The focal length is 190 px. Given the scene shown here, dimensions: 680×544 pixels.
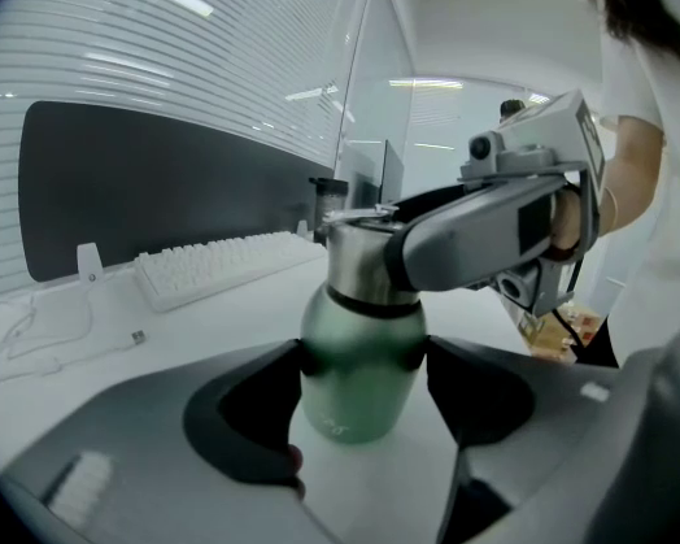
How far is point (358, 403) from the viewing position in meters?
0.106

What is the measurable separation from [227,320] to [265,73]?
536mm

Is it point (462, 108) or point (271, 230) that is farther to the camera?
point (462, 108)

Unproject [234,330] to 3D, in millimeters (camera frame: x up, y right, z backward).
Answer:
(-64, -112, -195)

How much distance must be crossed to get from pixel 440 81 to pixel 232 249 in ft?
7.587

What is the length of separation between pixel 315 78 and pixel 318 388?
0.758m

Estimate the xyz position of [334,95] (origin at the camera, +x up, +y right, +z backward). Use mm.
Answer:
(642, -34, -545)

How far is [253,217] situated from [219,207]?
0.093m

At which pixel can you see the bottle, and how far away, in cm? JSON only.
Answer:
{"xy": [358, 346], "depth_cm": 9.6}

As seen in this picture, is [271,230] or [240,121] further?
[271,230]

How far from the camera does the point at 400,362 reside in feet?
0.328

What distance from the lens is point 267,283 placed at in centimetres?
30.1

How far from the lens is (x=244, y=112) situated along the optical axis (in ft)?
1.071

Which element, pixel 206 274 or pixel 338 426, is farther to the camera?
pixel 206 274

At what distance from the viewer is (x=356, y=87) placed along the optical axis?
631mm

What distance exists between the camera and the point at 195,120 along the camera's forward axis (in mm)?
253

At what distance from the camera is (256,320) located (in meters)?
0.217

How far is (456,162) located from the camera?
1.423 meters
